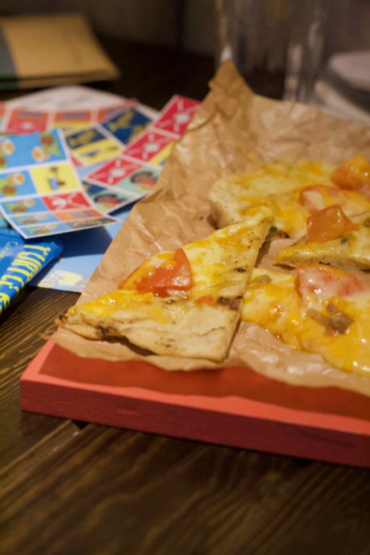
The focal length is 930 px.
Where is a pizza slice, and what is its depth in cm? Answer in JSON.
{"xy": [180, 296], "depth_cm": 52.7}
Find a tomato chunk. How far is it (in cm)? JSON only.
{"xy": [167, 276], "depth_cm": 53.4}
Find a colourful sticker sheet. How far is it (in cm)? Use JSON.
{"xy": [138, 157], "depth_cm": 71.9}
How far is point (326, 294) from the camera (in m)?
0.53
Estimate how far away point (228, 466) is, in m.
0.46
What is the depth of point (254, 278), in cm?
55.0
